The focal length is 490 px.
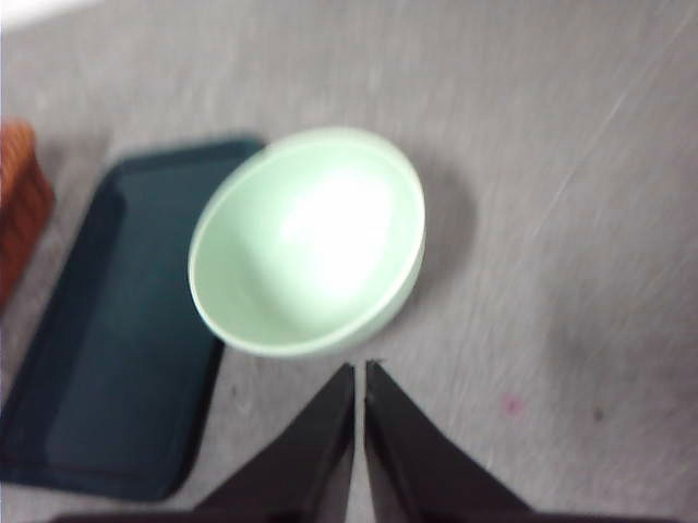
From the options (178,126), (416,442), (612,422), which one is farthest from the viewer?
(178,126)

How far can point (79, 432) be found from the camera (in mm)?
313

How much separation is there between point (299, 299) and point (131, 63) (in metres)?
0.370

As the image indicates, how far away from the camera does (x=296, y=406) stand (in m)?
0.277

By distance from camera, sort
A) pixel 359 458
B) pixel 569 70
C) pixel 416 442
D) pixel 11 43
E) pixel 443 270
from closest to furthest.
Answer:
pixel 416 442
pixel 359 458
pixel 443 270
pixel 569 70
pixel 11 43

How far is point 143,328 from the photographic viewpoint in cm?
33.5

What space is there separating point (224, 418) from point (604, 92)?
0.302 m

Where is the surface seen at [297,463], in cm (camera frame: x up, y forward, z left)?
(-3.2, 7.8, 1.0)

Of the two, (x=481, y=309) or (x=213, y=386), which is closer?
(x=481, y=309)

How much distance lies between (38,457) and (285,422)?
0.563 ft

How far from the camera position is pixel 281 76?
16.58 inches

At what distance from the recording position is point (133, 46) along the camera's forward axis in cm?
53.8

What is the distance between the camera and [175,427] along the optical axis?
0.291 m

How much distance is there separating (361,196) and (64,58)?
0.486 meters

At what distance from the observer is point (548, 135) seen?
0.303m

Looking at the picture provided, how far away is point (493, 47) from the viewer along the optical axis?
0.354m

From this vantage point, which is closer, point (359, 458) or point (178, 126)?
point (359, 458)

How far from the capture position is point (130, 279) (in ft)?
1.184

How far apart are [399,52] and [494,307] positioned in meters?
0.227

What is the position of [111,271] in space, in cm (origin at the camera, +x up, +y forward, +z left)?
(-0.9, 37.1, 18.4)

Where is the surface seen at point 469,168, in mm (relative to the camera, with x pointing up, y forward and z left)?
(58, 312, -70)

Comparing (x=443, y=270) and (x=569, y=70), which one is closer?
(x=443, y=270)

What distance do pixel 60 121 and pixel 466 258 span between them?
1.506 feet
